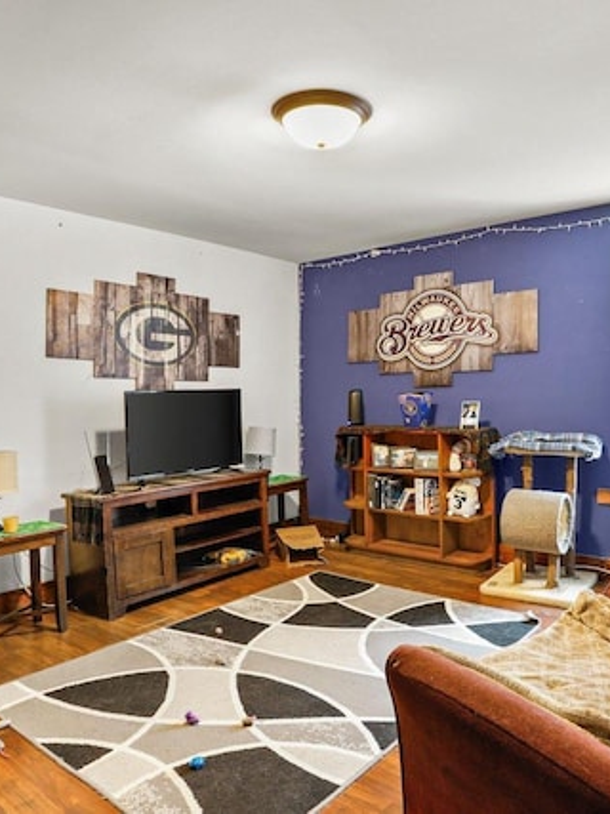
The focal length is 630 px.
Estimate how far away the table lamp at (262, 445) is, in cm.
486.7
